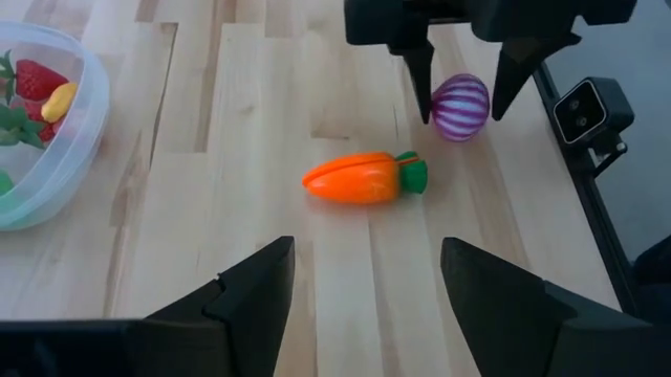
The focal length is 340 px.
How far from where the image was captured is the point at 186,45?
32.9 cm

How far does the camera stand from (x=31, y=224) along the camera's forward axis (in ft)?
0.772

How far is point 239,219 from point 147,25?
0.765 feet

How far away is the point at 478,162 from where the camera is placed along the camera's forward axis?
0.977 ft

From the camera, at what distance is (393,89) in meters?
0.325

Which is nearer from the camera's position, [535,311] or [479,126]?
[535,311]

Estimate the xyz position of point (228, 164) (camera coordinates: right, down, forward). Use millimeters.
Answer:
(-91, -22, 279)

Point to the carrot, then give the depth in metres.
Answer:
(361, 177), 0.246 metres

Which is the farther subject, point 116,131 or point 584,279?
point 116,131

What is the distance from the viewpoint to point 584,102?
11.06 inches

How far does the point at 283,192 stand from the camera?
10.71 inches

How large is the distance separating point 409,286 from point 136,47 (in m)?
0.330

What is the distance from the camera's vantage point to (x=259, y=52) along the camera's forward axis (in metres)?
0.332

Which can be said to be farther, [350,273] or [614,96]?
[614,96]

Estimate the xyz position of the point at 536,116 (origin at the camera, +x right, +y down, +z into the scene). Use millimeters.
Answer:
(191, -73, 324)

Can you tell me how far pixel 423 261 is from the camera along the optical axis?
0.258 m

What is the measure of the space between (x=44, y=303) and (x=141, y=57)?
0.223 meters

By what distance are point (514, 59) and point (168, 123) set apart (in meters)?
0.283
